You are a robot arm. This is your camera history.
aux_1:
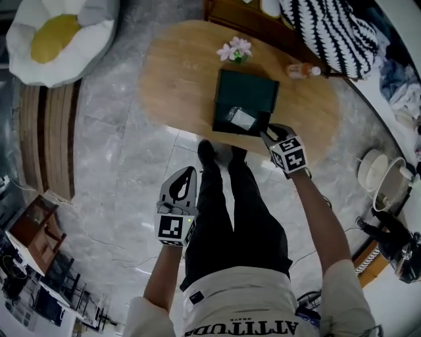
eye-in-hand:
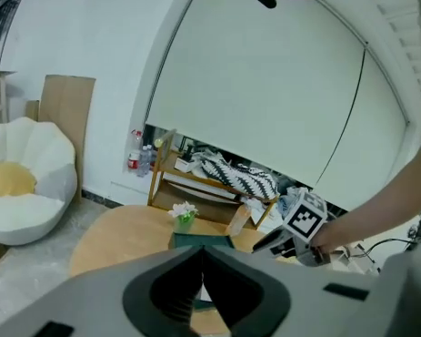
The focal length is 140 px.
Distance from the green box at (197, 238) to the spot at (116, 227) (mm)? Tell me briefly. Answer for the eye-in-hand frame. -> Around 324 mm, point to point.
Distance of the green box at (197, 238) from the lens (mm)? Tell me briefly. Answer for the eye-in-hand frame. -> Around 478 mm.
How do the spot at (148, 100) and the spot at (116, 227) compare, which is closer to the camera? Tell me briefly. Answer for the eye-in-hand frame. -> The spot at (116, 227) is closer to the camera.
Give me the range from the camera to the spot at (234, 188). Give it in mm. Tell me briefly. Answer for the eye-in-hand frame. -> 642 mm.
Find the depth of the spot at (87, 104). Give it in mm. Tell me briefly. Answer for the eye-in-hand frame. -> Around 724 mm.
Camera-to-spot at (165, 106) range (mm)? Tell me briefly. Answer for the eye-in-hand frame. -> It's about 978 mm away.
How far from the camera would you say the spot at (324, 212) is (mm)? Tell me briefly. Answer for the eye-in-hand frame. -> Roughly 209 mm from the viewpoint.
